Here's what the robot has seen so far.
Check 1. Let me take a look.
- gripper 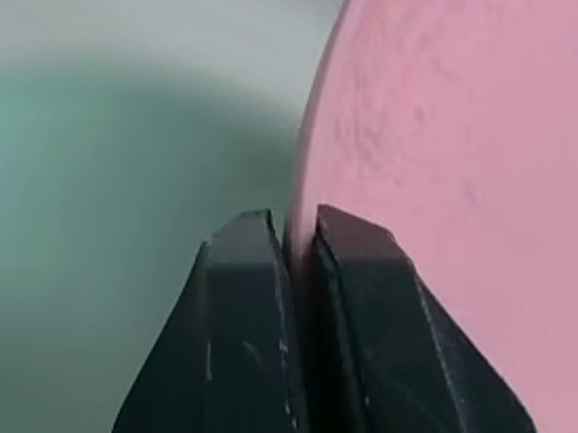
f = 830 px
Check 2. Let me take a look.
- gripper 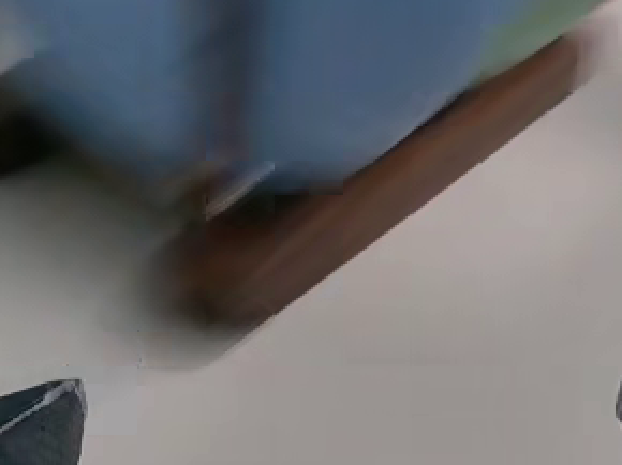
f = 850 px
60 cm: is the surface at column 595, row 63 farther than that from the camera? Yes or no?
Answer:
no
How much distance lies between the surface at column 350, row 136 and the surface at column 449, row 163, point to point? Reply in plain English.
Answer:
From the surface at column 350, row 136 to the surface at column 449, row 163 it is 8.3 cm.
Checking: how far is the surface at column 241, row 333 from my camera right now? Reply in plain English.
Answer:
The surface at column 241, row 333 appears at a camera distance of 20.7 cm.
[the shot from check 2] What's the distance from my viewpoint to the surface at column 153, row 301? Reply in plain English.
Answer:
The surface at column 153, row 301 appears at a camera distance of 21.2 cm.
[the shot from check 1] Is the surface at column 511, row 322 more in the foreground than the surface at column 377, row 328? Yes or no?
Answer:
no
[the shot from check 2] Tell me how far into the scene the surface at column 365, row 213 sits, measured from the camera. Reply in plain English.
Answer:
The depth at the surface at column 365, row 213 is 23.0 cm.
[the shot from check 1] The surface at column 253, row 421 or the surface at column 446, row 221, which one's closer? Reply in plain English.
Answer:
Of the surface at column 446, row 221 and the surface at column 253, row 421, nearest the camera position is the surface at column 253, row 421.
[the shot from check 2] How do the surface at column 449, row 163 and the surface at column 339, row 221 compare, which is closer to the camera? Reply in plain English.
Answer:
Out of the surface at column 449, row 163 and the surface at column 339, row 221, closest to the camera is the surface at column 339, row 221.
